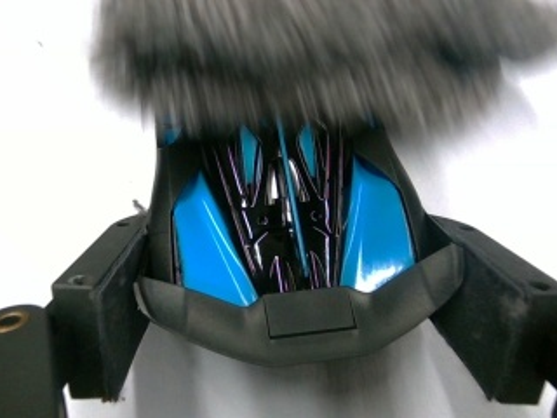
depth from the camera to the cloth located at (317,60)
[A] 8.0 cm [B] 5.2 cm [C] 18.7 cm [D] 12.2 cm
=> A
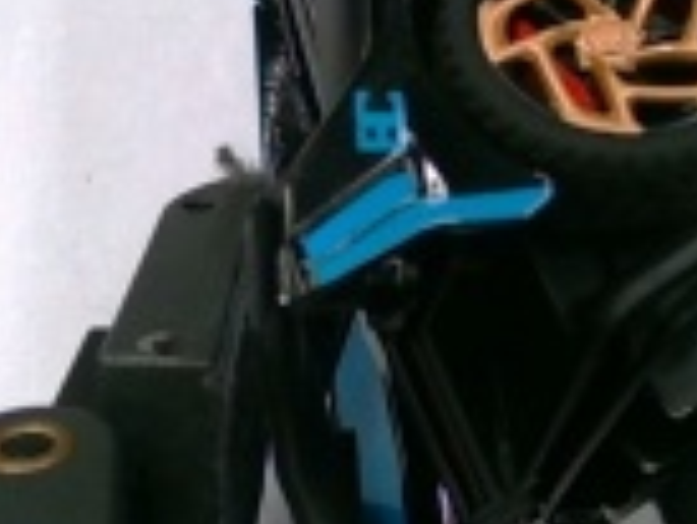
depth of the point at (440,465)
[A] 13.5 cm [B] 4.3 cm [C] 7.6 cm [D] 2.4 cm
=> C
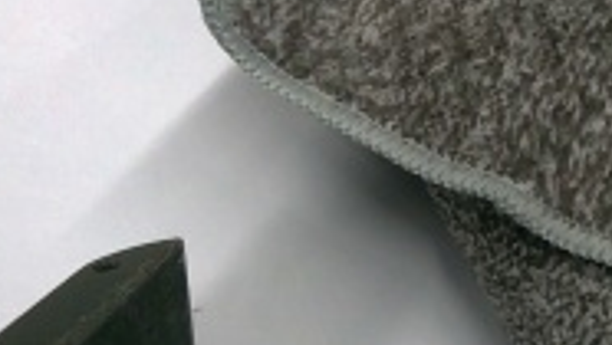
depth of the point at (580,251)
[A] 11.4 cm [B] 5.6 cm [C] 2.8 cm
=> A
